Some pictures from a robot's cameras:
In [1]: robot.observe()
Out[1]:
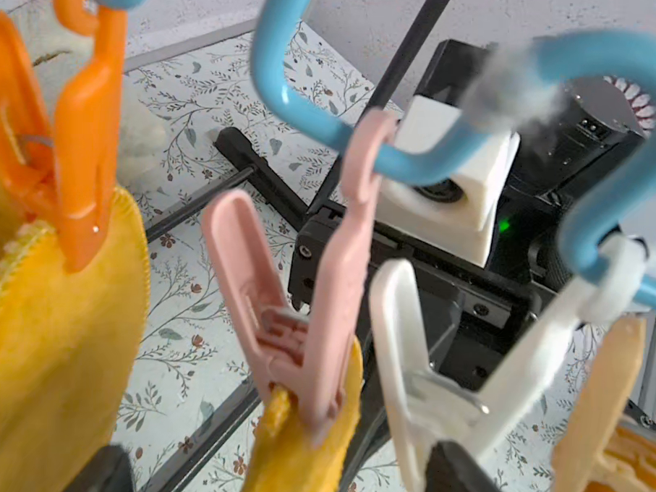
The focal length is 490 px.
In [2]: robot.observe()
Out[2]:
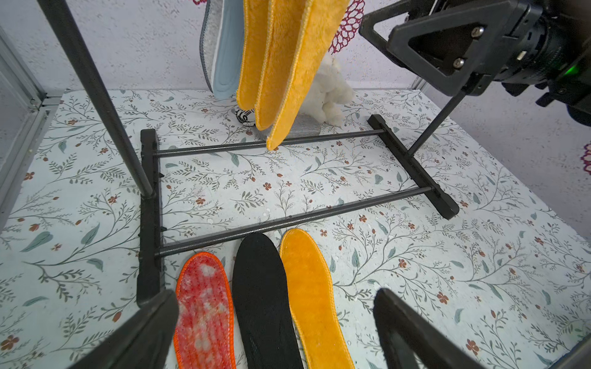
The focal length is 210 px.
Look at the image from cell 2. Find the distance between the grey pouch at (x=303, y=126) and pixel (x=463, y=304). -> 16.9 in
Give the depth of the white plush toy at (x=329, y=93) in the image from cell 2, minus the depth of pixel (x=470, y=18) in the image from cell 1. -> -11.0 in
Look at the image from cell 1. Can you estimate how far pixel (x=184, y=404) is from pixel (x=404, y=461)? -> 13.9 in
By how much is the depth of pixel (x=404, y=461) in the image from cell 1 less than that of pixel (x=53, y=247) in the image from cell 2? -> 5.9 in
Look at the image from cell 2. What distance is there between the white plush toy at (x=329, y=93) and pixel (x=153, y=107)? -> 16.4 in
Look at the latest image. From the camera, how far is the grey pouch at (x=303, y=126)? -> 19.7 in
